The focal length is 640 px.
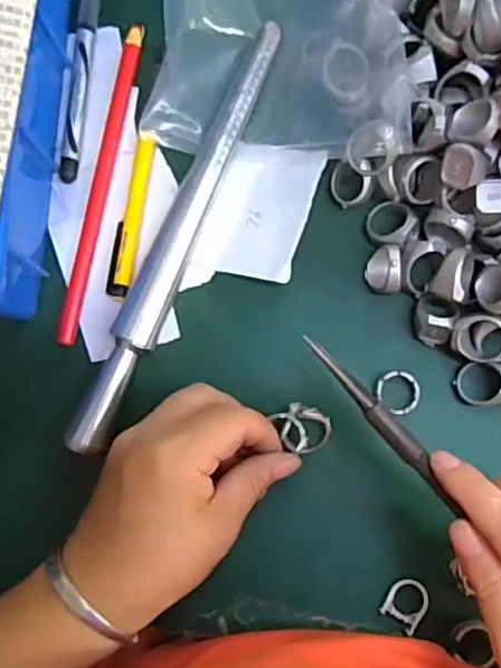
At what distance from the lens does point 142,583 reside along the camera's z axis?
0.255 metres

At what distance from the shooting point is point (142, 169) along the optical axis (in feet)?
1.158

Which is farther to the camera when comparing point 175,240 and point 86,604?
point 175,240

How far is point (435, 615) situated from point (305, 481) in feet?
0.323

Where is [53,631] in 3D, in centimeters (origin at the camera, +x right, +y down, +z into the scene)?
(-8.1, 12.4, 25.9)

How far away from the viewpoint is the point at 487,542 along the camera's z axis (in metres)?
0.244

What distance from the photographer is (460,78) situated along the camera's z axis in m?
0.341

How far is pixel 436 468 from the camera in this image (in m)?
0.264

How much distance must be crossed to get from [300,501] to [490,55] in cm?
23.9

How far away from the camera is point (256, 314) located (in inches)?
13.67

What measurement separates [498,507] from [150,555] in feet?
0.468

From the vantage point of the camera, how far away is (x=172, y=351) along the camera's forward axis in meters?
0.344

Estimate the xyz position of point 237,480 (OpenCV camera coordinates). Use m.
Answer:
(-0.005, 0.071, 0.297)

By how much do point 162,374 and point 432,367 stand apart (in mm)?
144

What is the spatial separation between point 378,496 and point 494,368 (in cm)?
9.2

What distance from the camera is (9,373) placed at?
0.356m

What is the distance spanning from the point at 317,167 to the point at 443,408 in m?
0.144

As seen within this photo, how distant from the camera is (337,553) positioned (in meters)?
0.331

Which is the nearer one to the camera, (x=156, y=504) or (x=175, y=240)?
(x=156, y=504)

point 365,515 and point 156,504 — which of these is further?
point 365,515

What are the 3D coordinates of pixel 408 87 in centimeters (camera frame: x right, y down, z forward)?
(8.1, -12.0, 33.1)
